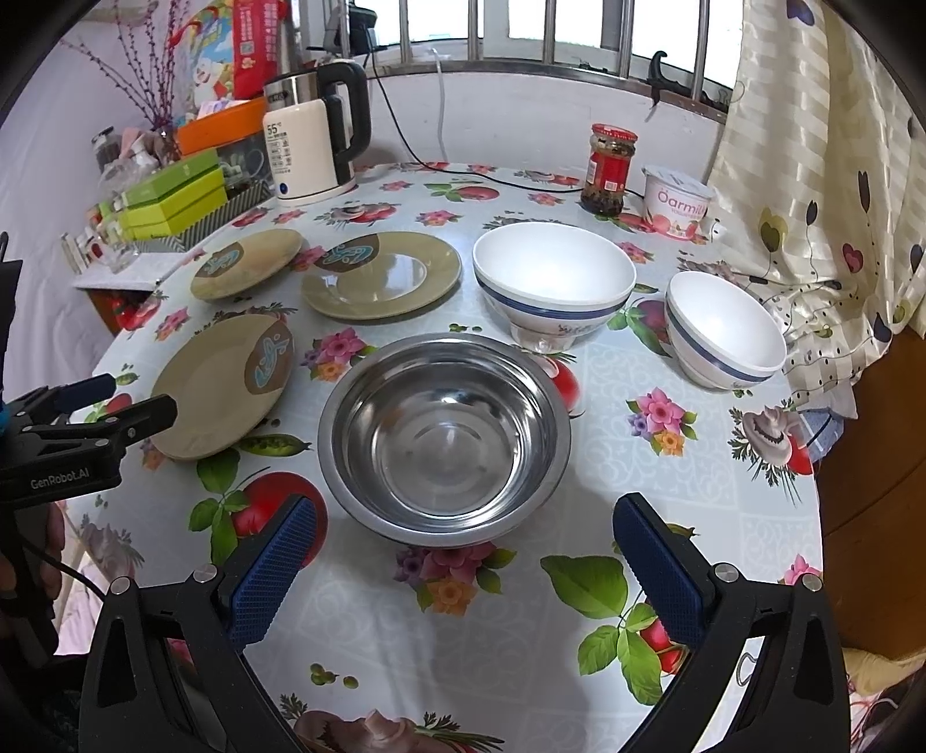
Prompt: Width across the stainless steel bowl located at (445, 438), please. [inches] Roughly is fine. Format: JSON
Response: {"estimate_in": 5}

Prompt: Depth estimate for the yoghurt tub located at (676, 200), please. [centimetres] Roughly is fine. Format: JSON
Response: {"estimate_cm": 37}

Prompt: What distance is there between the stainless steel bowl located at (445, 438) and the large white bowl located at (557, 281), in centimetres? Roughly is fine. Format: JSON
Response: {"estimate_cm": 15}

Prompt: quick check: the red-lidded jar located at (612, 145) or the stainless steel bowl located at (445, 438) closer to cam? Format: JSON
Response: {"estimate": "stainless steel bowl"}

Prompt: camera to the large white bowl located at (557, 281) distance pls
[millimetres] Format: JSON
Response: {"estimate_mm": 261}

